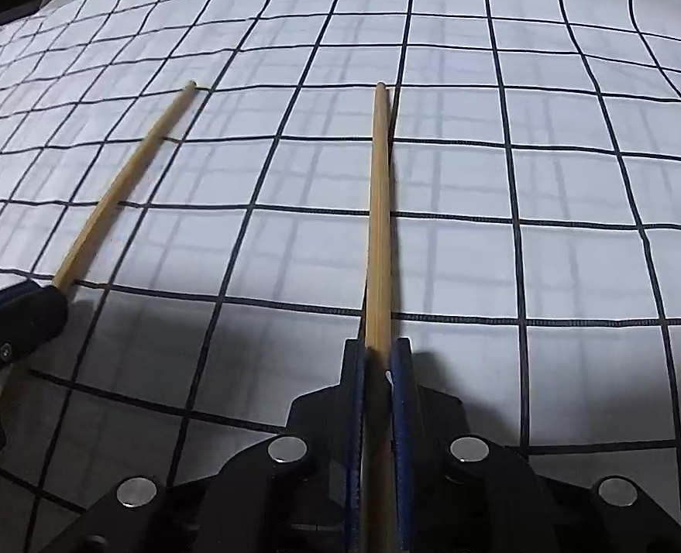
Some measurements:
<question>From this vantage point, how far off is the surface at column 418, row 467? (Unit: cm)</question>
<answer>7.8 cm or so.</answer>
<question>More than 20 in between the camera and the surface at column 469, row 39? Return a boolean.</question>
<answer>False</answer>
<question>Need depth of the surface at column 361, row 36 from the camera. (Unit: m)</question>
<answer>It's about 0.233 m away.</answer>
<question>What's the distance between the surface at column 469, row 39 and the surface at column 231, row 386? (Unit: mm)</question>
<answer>It comes to 204 mm.</answer>
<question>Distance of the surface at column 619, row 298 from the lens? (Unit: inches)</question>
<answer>Its depth is about 5.1 in.</answer>
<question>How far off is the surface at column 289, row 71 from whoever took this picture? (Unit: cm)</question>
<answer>Somewhere near 22.1 cm.</answer>
